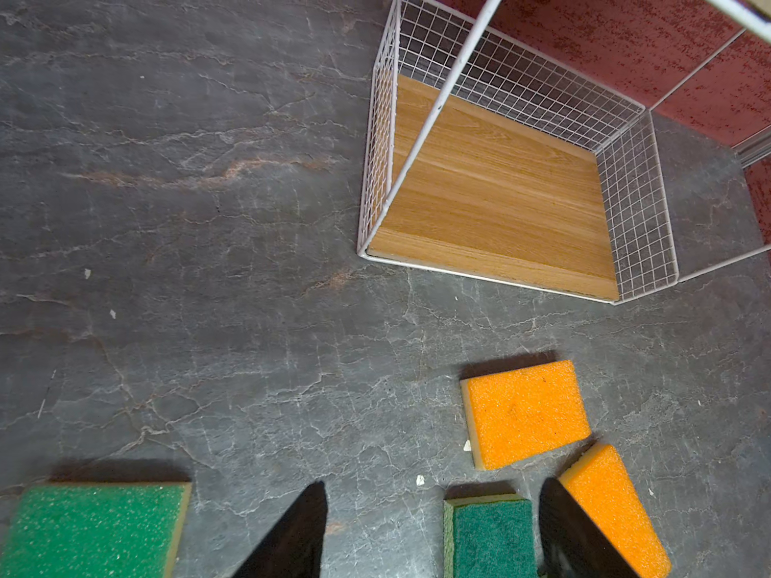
**Question:** In the camera image, is it false that the light-green sponge at [90, 544] isn't on the dark green sponge at [492, 550]'s left?
**Answer:** yes

**Question:** If the lens is focused on the light-green sponge at [90, 544], should I tell the photographer to turn the focus farther or nearer to sharpen the dark green sponge at [492, 550]?
**Answer:** farther

**Question:** If a scanner moves across this frame right to left, which of the dark green sponge at [492, 550] or the light-green sponge at [90, 544] gets scanned earlier?
**Answer:** the dark green sponge

**Question:** Lowering the maximum range of a depth filter until one of the dark green sponge at [492, 550] or the light-green sponge at [90, 544] is dropped, which goes first?
**Answer:** the dark green sponge

